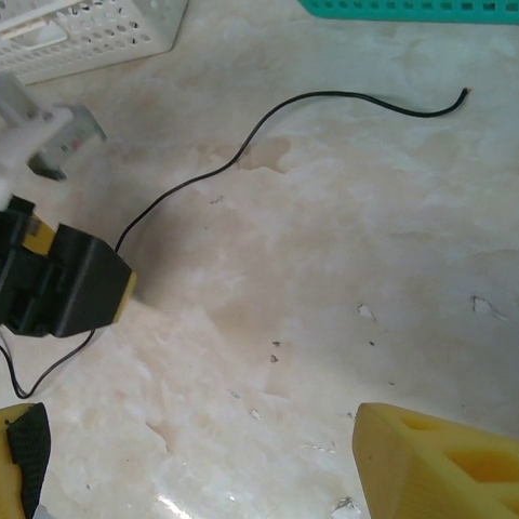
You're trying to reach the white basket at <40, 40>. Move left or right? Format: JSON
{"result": "left"}

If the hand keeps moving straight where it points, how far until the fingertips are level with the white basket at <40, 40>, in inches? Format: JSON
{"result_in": 15.1}

